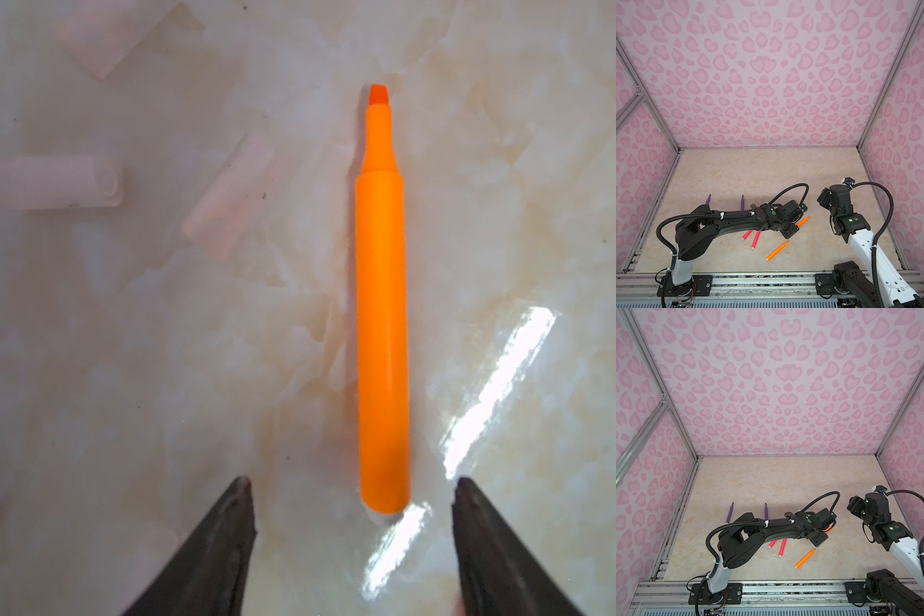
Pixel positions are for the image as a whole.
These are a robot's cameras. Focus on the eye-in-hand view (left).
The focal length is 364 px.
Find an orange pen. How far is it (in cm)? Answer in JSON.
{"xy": [381, 304], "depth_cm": 10.8}
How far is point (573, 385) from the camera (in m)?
0.120
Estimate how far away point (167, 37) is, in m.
0.121
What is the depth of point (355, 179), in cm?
12.1
